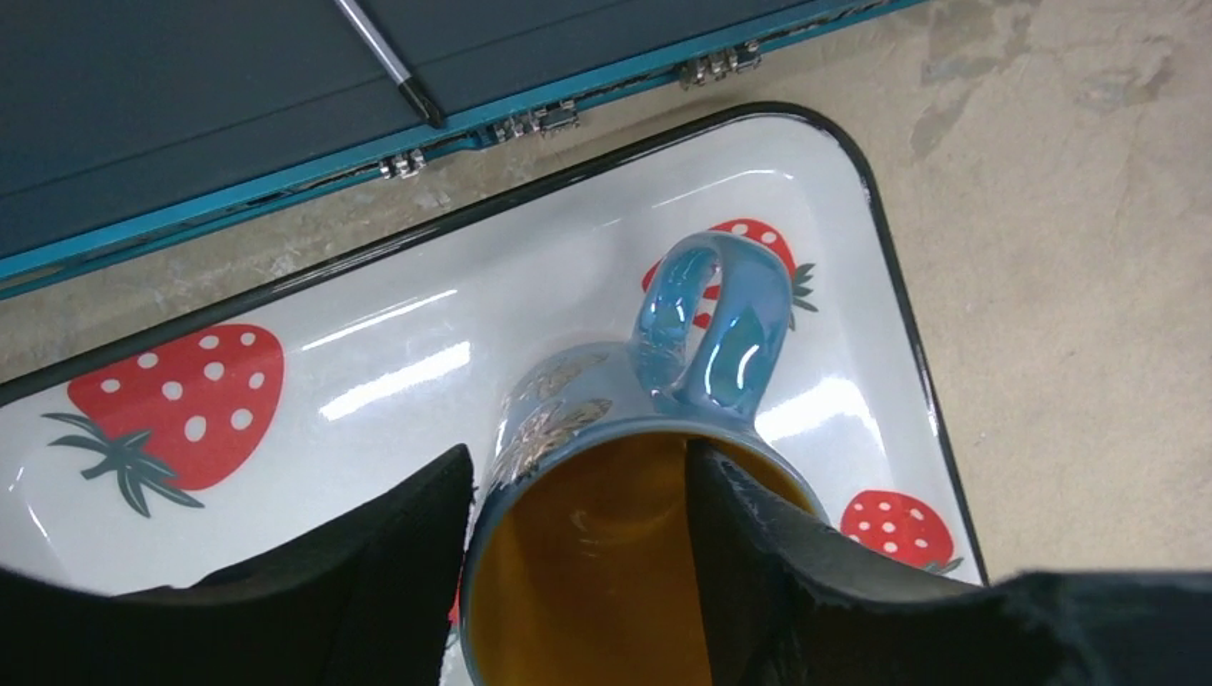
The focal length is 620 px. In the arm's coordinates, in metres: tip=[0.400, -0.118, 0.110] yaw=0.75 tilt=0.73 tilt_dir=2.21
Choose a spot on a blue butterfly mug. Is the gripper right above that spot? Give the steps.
Blue butterfly mug: pixel (629, 415)
Where the gripper would land: (570, 388)
Gap right in the image ≈ 0.009 m
Gap up in the image ≈ 0.013 m (measured in the arm's xy plane; from this camera angle, the point appears below the landing spot)
Image right, in the arm's axes = (cos(yaw), sin(yaw)) = (cos(0.75), sin(0.75)) = (0.732, 0.682)
Image up, in the arm's axes = (-sin(yaw), cos(yaw)) = (-0.682, 0.732)
Move = gap right × image right + gap up × image up = 0.009 × (0.732, 0.682) + 0.013 × (-0.682, 0.732) = (-0.002, 0.016) m
New position = tip + move = (0.400, -0.118) + (-0.002, 0.016) = (0.398, -0.102) m
Distance to move = √((-0.002)² + 0.016²) = 0.016 m
Lined up (within 0.02 m)? 0.016 < 0.02, so yes
